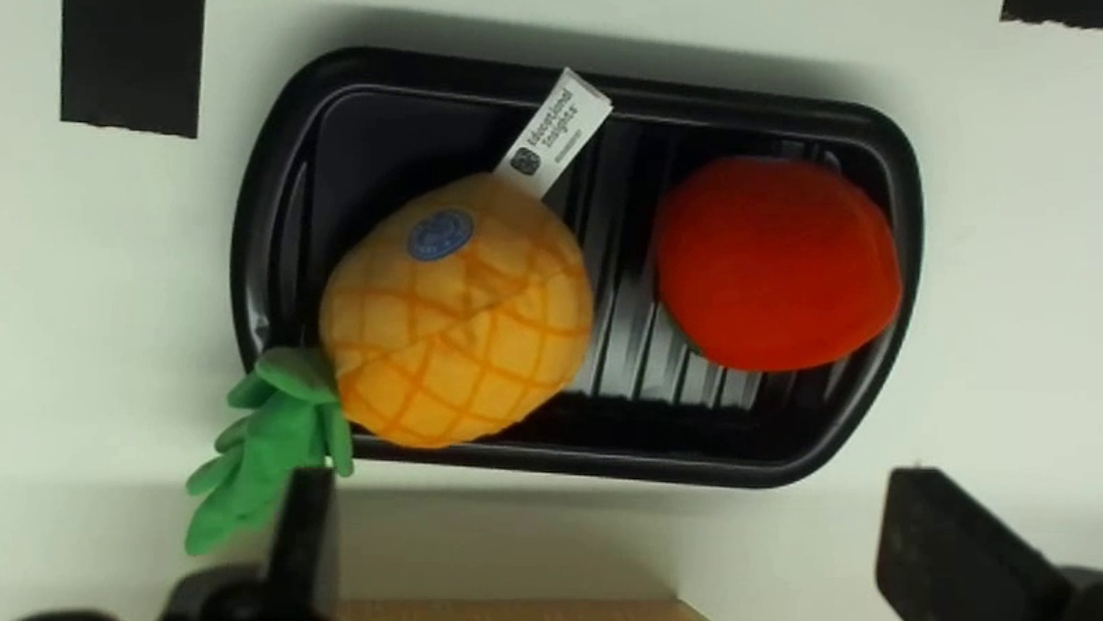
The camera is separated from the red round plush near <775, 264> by 333 mm.
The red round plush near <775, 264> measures 79 mm across.
